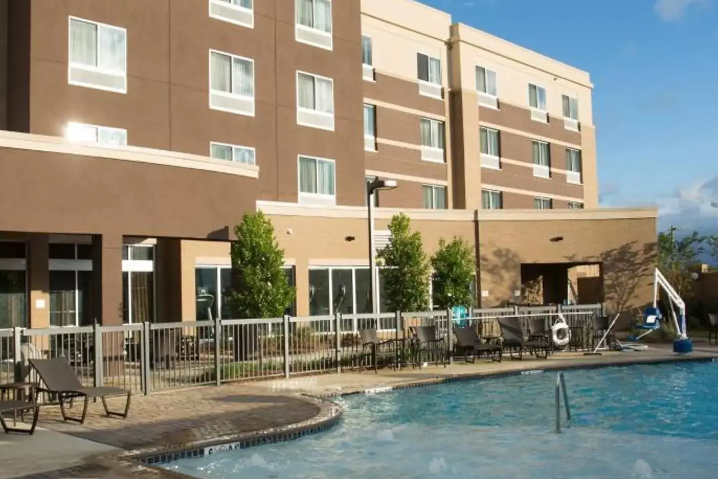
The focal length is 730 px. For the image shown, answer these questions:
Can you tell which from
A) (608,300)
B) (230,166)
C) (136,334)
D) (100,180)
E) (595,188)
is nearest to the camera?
(136,334)

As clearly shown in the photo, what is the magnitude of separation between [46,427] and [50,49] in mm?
14502

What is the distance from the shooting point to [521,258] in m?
30.9

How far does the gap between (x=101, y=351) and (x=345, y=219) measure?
48.6 feet

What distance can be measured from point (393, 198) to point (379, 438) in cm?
2341

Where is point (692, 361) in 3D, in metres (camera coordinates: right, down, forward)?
(8.72, 3.24, 19.22)

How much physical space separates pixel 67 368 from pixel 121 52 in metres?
14.6

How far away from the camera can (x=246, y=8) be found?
26.8m

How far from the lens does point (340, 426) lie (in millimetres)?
11380

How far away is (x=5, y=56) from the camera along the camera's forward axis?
21.7 m

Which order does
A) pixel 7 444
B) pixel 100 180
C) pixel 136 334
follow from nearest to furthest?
pixel 7 444, pixel 136 334, pixel 100 180

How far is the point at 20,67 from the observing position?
2122 cm

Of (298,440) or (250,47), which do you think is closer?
(298,440)

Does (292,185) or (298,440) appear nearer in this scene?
(298,440)

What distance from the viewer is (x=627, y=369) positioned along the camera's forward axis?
18.6 metres

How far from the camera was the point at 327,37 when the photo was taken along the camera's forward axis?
97.1ft

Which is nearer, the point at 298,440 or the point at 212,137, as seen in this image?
the point at 298,440

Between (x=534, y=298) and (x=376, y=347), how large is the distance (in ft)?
52.7

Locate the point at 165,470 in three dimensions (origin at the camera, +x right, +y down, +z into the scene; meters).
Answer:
(-2.09, 2.49, 7.61)

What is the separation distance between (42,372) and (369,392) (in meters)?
6.33

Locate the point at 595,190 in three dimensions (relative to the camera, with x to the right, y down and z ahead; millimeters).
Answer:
(15547, -3164, 48762)

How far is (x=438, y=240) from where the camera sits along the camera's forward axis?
96.5 ft

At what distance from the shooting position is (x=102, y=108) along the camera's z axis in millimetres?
22301
